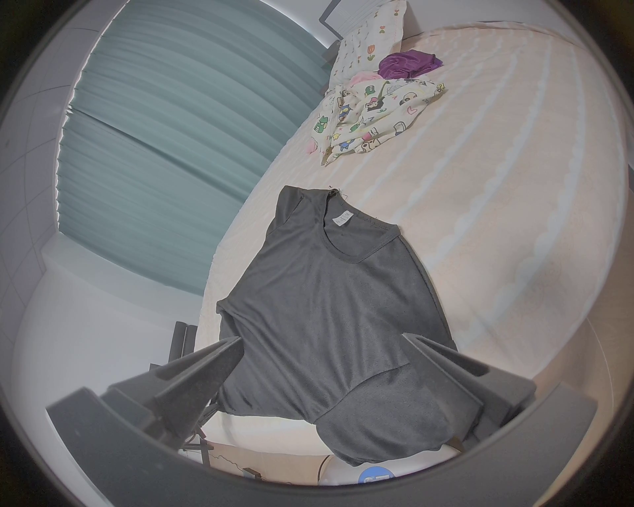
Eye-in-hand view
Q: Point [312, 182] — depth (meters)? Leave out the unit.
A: 0.447
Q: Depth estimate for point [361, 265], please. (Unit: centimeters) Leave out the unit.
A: 21.8
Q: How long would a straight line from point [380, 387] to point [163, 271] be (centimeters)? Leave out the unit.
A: 267.5
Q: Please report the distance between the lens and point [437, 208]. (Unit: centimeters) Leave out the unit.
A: 17.0
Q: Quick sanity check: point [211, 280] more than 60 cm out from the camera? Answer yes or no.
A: Yes
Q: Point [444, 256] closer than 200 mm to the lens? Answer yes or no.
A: Yes
